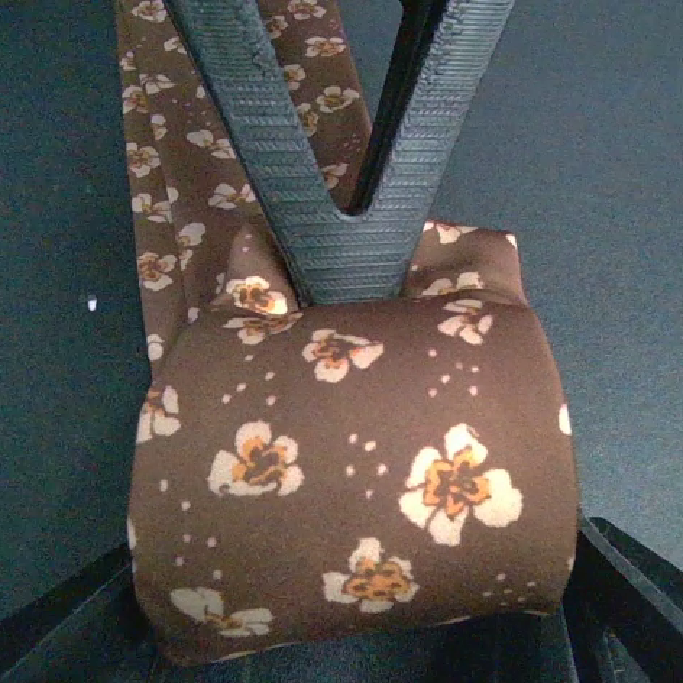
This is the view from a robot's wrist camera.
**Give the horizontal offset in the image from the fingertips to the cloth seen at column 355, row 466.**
left by 0.3 cm

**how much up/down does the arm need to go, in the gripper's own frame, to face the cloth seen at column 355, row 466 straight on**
up by 3.0 cm

